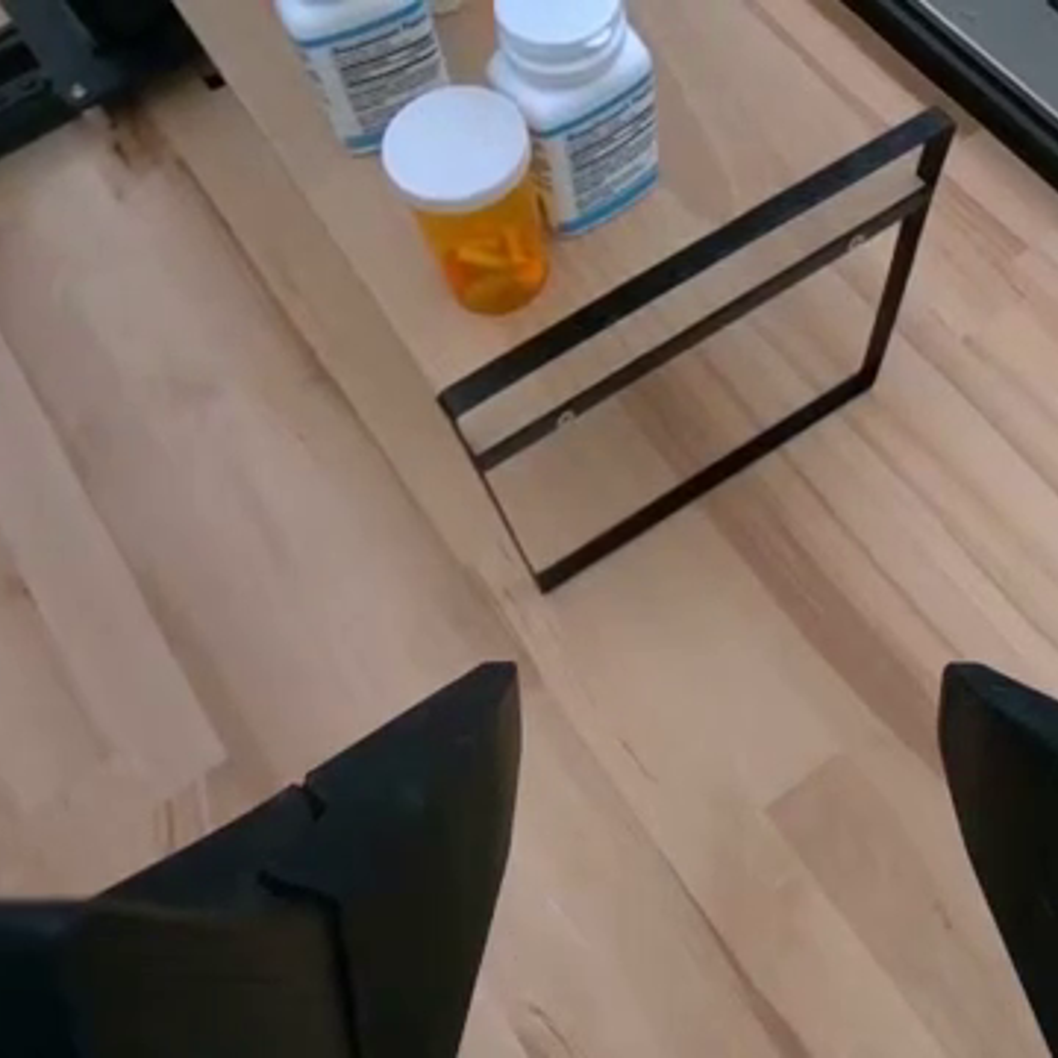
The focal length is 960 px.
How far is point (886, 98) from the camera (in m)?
0.559
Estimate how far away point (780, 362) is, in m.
0.504
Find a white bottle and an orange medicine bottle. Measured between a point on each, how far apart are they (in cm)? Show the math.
White bottle: at (571, 69), depth ≈ 29.2 cm
Orange medicine bottle: at (459, 151), depth ≈ 29.2 cm
Difference in the image plane ≈ 4.2 cm
Depth difference = 29.2 − 29.2 = 0.0 cm
Total distance = √(difference in the image plane² + depth difference²) = √(4.2² + 0.0²) = 4.2 cm
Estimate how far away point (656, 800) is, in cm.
42.8
